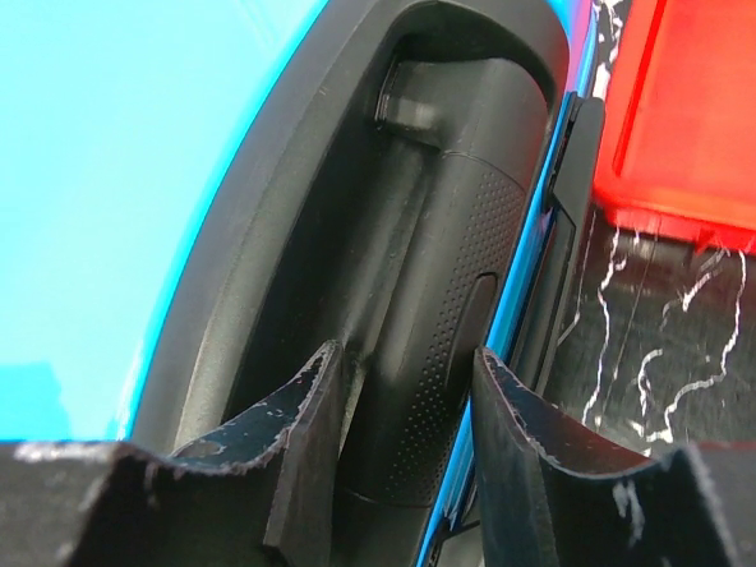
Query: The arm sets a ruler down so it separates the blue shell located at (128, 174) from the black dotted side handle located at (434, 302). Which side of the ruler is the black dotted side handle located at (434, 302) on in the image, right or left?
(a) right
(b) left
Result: (a) right
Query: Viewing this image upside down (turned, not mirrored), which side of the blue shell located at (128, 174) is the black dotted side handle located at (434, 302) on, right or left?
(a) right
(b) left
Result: (b) left
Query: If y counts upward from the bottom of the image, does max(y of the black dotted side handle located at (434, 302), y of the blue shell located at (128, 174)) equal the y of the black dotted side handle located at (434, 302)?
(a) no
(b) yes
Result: (a) no
